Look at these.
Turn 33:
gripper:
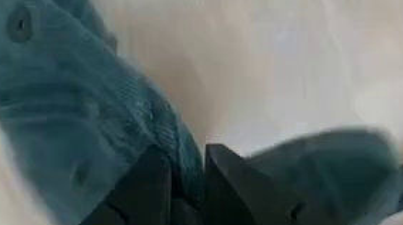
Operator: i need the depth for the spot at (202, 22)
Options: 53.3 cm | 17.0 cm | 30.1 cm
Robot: 30.1 cm
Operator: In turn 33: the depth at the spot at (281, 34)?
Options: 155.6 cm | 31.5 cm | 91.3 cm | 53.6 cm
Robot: 31.5 cm
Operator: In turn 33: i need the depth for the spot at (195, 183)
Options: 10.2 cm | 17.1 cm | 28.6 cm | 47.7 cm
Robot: 10.2 cm
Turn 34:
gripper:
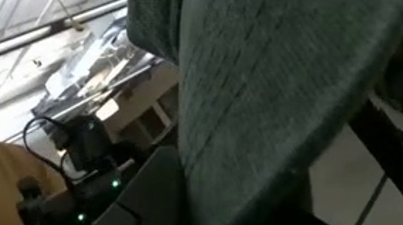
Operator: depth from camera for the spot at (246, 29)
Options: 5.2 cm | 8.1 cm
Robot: 8.1 cm
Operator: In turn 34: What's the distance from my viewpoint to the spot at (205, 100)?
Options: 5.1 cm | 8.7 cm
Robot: 8.7 cm
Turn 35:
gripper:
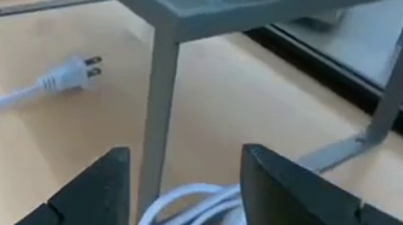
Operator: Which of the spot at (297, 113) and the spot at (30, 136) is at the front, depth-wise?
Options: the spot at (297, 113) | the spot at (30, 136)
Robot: the spot at (30, 136)
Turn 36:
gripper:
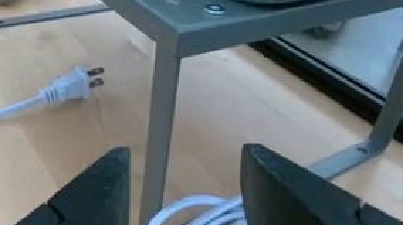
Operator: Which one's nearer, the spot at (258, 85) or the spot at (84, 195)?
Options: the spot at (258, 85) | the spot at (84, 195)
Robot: the spot at (84, 195)
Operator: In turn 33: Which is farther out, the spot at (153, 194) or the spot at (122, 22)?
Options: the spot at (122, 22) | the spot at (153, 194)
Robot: the spot at (122, 22)
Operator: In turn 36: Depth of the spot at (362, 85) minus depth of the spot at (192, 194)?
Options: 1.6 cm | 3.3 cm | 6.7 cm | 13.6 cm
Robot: 13.6 cm
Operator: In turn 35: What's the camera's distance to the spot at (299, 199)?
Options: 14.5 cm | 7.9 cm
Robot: 7.9 cm
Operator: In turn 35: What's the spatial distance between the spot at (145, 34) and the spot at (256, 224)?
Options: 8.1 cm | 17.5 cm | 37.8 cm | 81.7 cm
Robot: 37.8 cm
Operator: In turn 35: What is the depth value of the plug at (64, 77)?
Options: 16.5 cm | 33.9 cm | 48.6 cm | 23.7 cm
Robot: 33.9 cm
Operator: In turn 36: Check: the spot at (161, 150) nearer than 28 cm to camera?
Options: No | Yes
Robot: Yes
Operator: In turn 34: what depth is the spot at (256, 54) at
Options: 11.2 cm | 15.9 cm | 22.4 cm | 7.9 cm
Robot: 7.9 cm
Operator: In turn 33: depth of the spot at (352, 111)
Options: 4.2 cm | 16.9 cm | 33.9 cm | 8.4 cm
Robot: 33.9 cm
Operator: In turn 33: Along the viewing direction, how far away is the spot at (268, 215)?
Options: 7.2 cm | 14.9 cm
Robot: 7.2 cm
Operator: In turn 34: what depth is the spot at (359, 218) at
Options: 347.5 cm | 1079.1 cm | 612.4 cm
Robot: 347.5 cm
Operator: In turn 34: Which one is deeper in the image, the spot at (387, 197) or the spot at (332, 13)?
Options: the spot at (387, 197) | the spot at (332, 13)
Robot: the spot at (387, 197)
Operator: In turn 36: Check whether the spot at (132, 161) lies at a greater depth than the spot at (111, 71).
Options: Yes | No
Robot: No
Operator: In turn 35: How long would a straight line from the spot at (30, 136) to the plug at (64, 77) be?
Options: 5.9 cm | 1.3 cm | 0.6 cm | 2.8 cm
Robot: 5.9 cm
